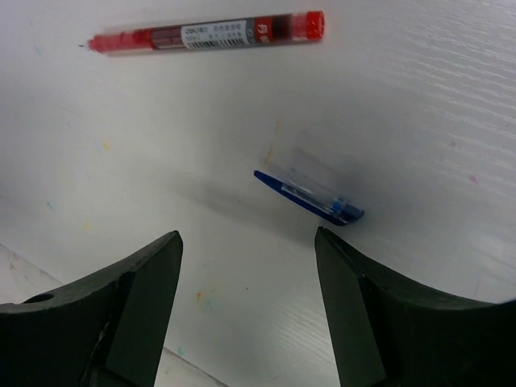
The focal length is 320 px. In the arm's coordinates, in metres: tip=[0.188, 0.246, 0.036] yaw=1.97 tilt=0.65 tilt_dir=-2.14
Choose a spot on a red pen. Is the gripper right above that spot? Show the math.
Red pen: at (291, 27)
Where the gripper would land: (260, 225)
Error right in the image ≈ 0.018 m
Error up in the image ≈ 0.087 m
Image right, in the arm's axes = (cos(yaw), sin(yaw)) = (cos(1.97), sin(1.97)) = (-0.389, 0.921)
Image up, in the arm's axes = (-sin(yaw), cos(yaw)) = (-0.921, -0.389)
Move = error right * image right + error up * image up = 0.018 * (-0.389, 0.921) + 0.087 * (-0.921, -0.389) = (-0.087, -0.017) m
Goal = tip + move = (0.188, 0.246) + (-0.087, -0.017) = (0.101, 0.229) m
Length of the move = sqrt((-0.087)^2 + (-0.017)^2) = 0.089 m
Lined up (within 0.02 m)? 0.089 >= 0.02, so no
